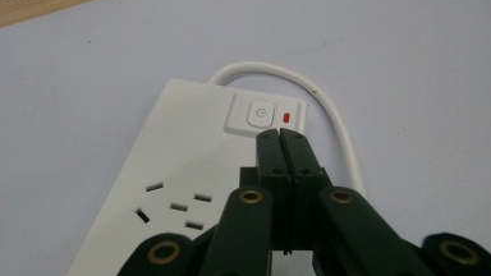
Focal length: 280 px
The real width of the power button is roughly 1.3 centimeters.
